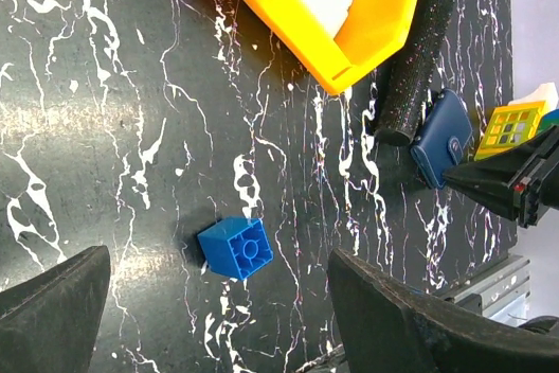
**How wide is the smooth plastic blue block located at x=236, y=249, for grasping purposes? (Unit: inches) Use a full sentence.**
The smooth plastic blue block located at x=236, y=249 measures 2 inches across.

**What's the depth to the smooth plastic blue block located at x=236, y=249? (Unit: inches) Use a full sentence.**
Looking through the camera, the smooth plastic blue block located at x=236, y=249 is about 11 inches away.

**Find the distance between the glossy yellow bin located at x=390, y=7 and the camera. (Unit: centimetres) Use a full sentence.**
Relative to the camera, the glossy yellow bin located at x=390, y=7 sits at a depth of 34 centimetres.

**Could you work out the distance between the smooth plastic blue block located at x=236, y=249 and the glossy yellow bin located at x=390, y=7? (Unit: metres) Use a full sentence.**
Taking depth into account, the smooth plastic blue block located at x=236, y=249 and the glossy yellow bin located at x=390, y=7 are 0.24 metres apart.

